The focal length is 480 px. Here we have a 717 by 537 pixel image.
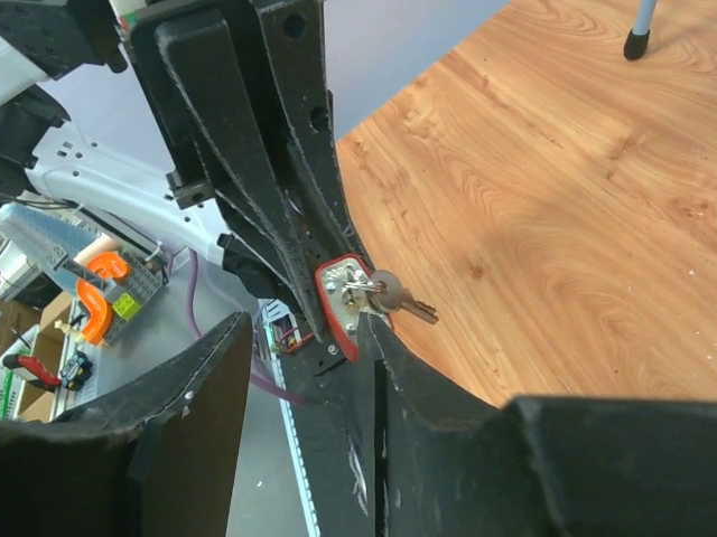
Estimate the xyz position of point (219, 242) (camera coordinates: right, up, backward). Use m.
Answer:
(-0.130, 0.025, -0.438)

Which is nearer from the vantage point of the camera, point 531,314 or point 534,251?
point 531,314

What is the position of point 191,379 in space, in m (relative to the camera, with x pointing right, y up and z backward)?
(-0.032, -0.021, -0.088)

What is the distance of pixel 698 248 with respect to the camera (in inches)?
14.65

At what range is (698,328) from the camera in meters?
0.346

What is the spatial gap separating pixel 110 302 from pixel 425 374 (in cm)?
78.2

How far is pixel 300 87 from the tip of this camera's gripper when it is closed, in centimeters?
8.0

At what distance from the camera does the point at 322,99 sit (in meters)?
0.169

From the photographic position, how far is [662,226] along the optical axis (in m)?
0.394

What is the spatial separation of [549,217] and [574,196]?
2.8 centimetres

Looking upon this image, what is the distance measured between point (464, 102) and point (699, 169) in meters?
0.277

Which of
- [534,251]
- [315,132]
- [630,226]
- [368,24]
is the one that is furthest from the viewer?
[368,24]

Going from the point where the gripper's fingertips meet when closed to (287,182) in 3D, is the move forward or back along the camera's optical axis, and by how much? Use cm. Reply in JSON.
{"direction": "forward", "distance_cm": 3.1}

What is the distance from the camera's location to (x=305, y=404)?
0.489 m

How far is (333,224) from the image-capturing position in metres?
0.180

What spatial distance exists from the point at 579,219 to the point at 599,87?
0.162 metres

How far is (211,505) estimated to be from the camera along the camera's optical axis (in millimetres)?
95

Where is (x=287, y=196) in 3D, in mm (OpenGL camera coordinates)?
(-27, 27, -178)

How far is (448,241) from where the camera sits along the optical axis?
0.505m

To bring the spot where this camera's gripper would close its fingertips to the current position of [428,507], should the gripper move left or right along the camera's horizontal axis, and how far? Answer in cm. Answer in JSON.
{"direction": "right", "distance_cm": 2.7}

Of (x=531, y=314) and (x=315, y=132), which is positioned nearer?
(x=315, y=132)

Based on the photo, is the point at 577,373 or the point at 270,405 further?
the point at 270,405

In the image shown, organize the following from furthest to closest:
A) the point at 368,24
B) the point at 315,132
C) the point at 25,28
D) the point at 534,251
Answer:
1. the point at 368,24
2. the point at 534,251
3. the point at 25,28
4. the point at 315,132

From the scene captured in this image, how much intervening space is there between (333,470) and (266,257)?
0.292 m

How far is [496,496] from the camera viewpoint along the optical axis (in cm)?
3.7

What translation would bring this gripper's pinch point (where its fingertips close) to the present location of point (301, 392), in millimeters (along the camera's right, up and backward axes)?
(-41, -112, -352)

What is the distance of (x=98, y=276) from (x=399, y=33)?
1.953ft
